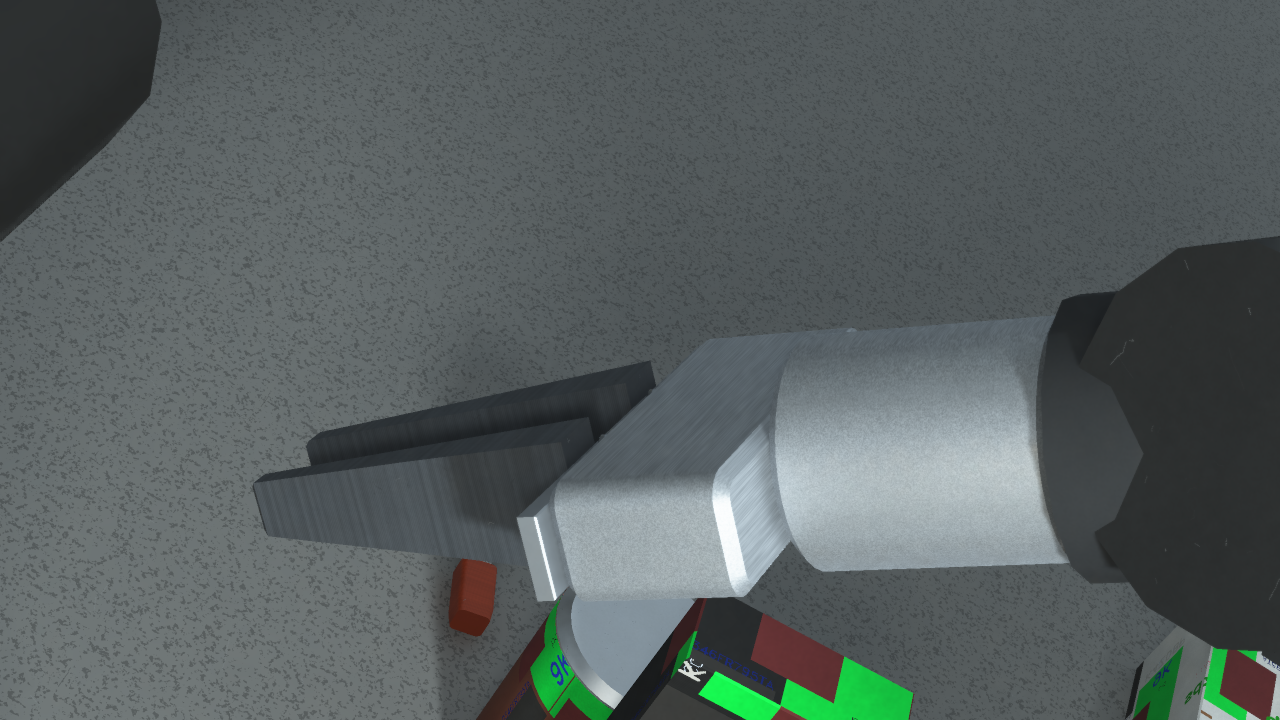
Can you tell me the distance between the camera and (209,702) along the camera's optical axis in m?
0.97

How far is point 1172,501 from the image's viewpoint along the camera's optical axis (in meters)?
0.60

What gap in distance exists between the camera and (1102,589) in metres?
1.28

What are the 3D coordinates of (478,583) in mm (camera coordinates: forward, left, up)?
(1063, 68, -94)

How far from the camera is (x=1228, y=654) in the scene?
1158 mm

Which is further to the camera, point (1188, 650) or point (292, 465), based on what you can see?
point (1188, 650)

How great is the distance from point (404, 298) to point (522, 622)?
18.9 cm

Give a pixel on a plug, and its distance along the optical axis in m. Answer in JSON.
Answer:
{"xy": [472, 596], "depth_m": 1.056}

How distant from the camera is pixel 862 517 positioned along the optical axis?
643 mm

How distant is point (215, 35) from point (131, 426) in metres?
0.28

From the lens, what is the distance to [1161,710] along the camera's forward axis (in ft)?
3.84

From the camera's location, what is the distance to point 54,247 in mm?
1106

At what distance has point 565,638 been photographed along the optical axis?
93.1 centimetres

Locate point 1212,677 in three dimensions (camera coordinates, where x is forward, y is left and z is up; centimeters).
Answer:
(114.1, -26.0, -14.4)

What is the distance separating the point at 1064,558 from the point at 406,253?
0.62 meters

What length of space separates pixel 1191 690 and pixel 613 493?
0.58 m

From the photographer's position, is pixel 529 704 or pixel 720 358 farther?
pixel 529 704

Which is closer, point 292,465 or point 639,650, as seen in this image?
point 639,650
